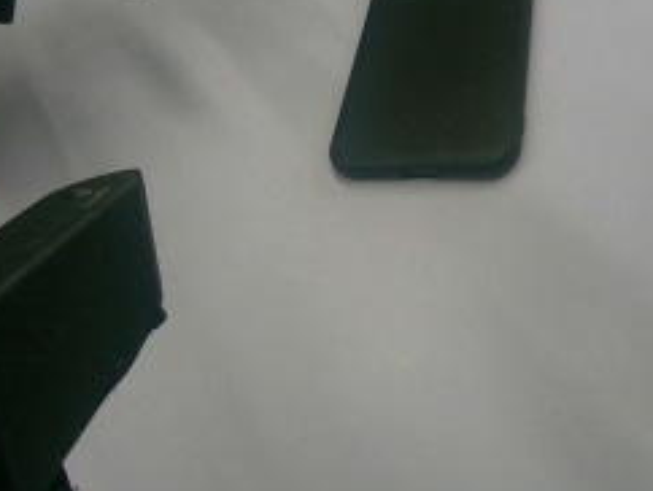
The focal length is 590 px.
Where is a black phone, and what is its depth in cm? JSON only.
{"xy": [430, 120], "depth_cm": 23.4}
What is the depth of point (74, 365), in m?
0.066
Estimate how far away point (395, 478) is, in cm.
17.8
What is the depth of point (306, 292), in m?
0.220
